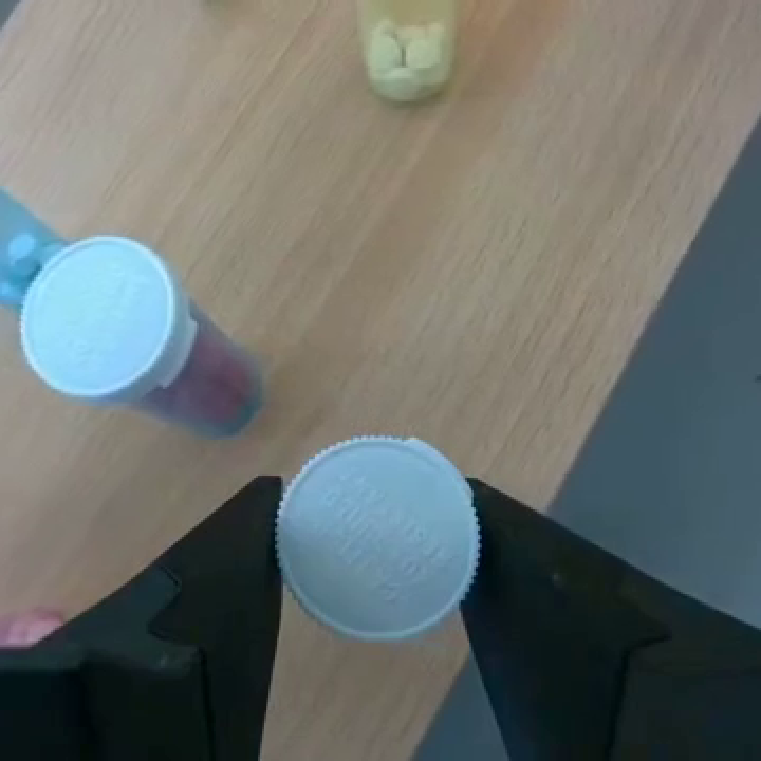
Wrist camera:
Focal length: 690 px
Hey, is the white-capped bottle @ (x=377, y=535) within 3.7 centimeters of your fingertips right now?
yes
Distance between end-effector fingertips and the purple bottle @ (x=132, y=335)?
I'd put it at 46 millimeters.
